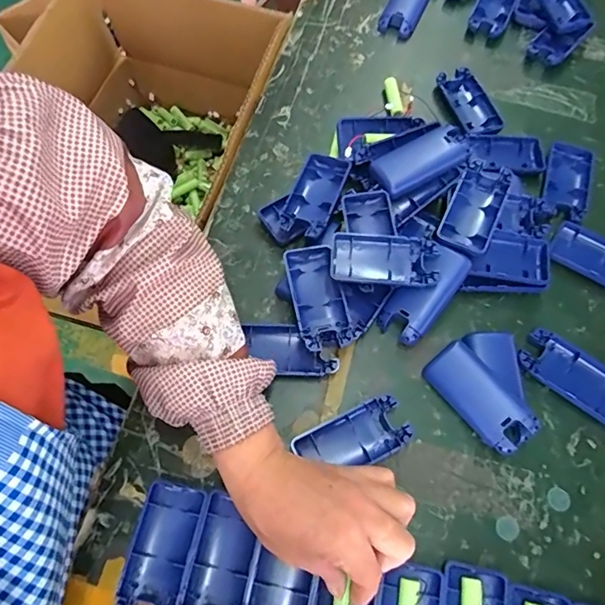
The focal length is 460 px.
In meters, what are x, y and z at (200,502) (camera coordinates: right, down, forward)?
(-0.076, 0.150, 0.347)

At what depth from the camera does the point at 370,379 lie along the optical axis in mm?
399

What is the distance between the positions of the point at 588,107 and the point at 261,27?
15.76 inches

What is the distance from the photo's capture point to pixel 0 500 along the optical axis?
22.8cm

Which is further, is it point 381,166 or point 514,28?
point 514,28

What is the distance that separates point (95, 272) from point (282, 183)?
23.6cm

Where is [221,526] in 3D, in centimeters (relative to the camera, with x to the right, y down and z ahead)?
(-6.0, 16.7, 34.6)

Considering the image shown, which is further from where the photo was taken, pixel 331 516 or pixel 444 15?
pixel 444 15

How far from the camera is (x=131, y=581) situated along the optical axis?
1.078ft

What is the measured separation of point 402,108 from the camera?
1.692 feet

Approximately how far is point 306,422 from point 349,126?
28.9 cm

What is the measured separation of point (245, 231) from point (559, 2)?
0.501 metres

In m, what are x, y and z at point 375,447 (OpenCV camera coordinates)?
(0.060, 0.118, 0.379)

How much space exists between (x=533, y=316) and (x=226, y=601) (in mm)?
348

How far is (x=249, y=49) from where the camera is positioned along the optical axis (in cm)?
61.3

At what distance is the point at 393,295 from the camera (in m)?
0.406

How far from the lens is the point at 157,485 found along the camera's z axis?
1.159 feet

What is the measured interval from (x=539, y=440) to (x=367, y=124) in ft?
1.084

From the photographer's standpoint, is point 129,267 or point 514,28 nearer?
point 129,267

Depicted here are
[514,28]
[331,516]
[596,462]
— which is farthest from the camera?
[514,28]

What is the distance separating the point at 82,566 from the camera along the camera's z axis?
1.122ft

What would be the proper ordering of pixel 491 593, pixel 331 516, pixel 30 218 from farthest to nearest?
pixel 491 593
pixel 331 516
pixel 30 218

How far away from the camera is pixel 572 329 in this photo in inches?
16.59
